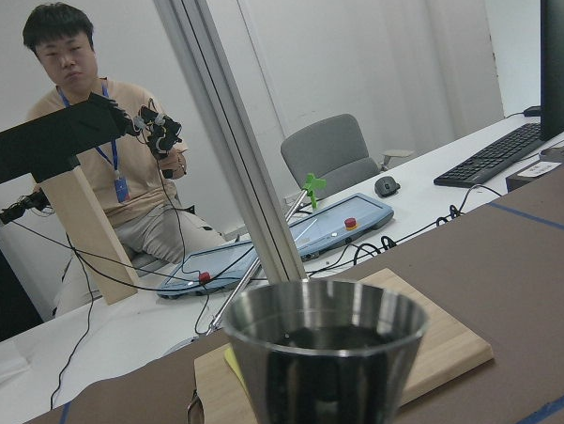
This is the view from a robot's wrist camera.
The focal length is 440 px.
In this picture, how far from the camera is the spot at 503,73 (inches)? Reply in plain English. From the lens, the spot at 503,73 is about 86.0 in away.
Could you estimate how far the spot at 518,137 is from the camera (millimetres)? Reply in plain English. The spot at 518,137 is at a depth of 1308 mm.
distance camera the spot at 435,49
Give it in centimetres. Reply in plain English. Seen from the camera, the spot at 435,49 lies at a depth of 246.6 cm.
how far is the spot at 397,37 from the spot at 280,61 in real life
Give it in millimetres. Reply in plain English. The spot at 397,37 lies at a distance from the spot at 280,61 of about 743 mm.
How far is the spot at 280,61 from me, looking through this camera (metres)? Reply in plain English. The spot at 280,61 sits 2.566 m from the camera.
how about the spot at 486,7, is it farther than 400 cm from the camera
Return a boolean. False
